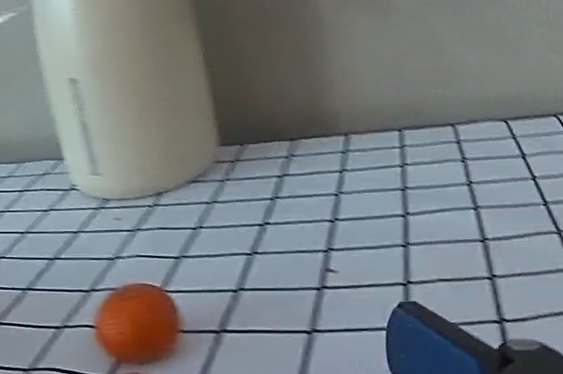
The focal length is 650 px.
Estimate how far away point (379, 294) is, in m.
0.326
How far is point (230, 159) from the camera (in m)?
0.555
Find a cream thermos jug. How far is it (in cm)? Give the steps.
Location: (123, 65)
Edges: (35, 37), (193, 12)
Size in the image = sqrt((193 - 35)**2 + (37 - 12)**2) = 160 px
Actual size ~ 12.7 cm
Depth = focal length * actual size / size in the image = 650 * 12.7 / 160 = 51.6 cm
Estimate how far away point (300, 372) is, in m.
0.281
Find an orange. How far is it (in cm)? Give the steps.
Location: (137, 318)
Edges: (95, 323), (179, 323)
Size in the image = 179 - 95 = 84 px
Actual size ~ 4.1 cm
Depth = focal length * actual size / size in the image = 650 * 4.1 / 84 = 31.7 cm
